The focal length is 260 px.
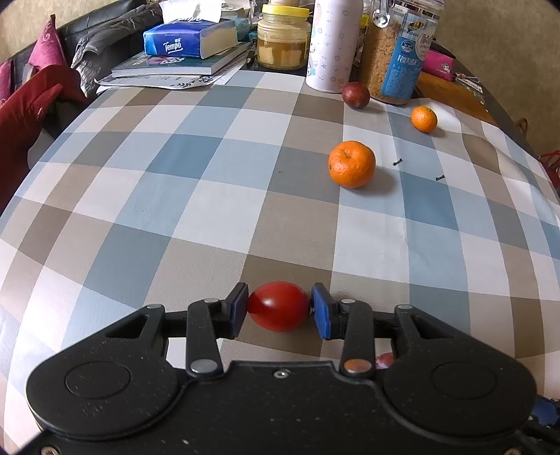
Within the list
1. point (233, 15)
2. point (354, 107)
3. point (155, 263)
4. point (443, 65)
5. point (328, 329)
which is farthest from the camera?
point (233, 15)

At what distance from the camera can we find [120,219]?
0.200 meters

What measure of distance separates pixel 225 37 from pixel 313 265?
421 mm

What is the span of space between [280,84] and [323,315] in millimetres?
339

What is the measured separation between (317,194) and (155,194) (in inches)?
5.75

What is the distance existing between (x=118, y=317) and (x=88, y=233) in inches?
3.53

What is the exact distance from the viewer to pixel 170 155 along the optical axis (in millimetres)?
245

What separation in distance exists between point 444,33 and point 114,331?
1.629 metres

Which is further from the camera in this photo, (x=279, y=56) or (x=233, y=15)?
(x=233, y=15)

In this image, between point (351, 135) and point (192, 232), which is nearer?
point (192, 232)

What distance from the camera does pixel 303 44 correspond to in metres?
0.334

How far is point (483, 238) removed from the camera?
211 mm

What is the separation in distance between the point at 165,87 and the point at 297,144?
0.793 ft

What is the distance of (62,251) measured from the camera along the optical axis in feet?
0.579

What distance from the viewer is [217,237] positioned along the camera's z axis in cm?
19.6

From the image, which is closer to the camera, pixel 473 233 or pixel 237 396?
pixel 237 396

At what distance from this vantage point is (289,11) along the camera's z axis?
290 mm

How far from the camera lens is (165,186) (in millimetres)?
223

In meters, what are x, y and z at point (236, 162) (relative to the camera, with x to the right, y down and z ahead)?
(-0.044, -0.063, 0.243)

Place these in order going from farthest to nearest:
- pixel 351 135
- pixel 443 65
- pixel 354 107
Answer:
pixel 443 65
pixel 354 107
pixel 351 135

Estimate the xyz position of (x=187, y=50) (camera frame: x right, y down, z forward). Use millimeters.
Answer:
(-160, -299, 345)

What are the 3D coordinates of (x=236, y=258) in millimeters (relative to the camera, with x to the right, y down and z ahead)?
(-33, 22, 188)

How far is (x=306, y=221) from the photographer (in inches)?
8.24
